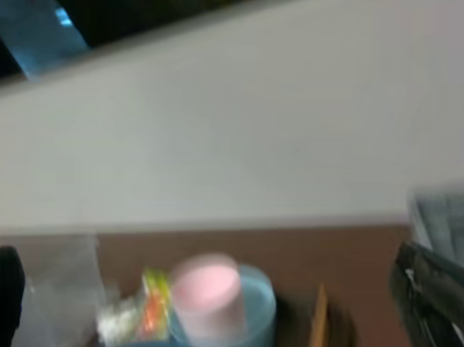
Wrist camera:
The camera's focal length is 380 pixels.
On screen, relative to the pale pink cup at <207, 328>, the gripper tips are higher.
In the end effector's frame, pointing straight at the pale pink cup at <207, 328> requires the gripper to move down.
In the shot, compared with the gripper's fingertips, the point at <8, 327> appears lower.
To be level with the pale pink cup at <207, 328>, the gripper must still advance 174mm.
